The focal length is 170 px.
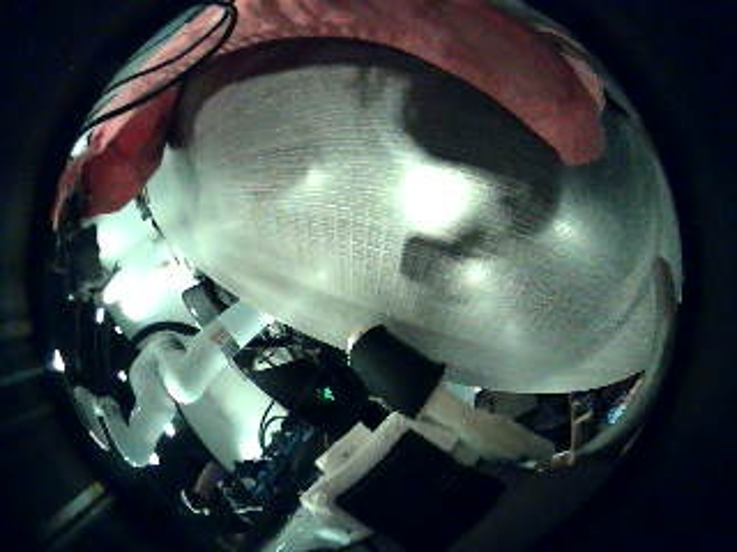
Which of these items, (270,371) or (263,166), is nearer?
(263,166)

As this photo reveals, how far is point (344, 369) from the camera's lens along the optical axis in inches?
14.82

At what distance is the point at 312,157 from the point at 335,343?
17.3 centimetres

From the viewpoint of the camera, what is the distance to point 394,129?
6.2 cm

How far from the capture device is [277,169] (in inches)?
3.84

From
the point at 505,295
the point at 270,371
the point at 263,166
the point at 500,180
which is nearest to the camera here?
the point at 500,180

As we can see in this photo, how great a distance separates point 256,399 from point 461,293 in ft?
16.640

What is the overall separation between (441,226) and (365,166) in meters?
0.047

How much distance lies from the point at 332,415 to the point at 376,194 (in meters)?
0.409

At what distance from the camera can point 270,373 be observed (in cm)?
39.1

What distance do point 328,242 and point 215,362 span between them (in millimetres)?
395

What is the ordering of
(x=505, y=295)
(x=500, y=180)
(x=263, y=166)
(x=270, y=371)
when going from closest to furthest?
(x=500, y=180), (x=505, y=295), (x=263, y=166), (x=270, y=371)

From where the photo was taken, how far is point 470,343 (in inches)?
4.07

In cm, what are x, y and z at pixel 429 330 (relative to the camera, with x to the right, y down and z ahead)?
(4.7, 4.1, 11.3)

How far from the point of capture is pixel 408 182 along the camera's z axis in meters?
0.073

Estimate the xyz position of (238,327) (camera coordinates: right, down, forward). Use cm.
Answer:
(-28.2, 12.8, 33.2)

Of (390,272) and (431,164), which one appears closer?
(431,164)

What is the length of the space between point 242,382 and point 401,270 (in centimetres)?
511.7

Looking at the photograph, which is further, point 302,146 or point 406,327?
point 406,327

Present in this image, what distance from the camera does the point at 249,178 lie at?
0.112 m

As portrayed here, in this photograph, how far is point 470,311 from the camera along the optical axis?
0.092 m

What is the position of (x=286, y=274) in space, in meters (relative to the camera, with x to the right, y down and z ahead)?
(-0.069, 0.003, 0.152)

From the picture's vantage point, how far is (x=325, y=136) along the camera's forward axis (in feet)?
0.247
